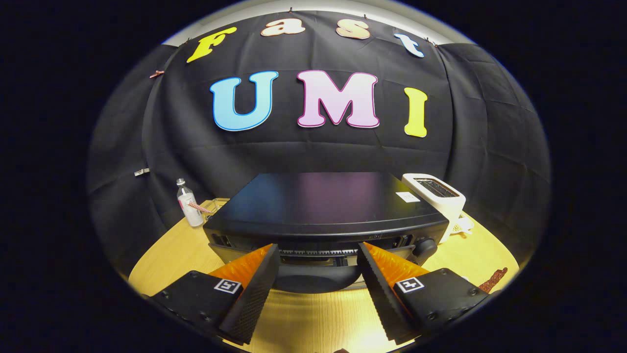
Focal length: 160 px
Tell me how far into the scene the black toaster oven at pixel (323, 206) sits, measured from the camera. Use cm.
It's about 21.2 cm away.
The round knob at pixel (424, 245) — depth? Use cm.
Roughly 16.2 cm.
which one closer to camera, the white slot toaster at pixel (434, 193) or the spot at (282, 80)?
The white slot toaster at pixel (434, 193) is in front.
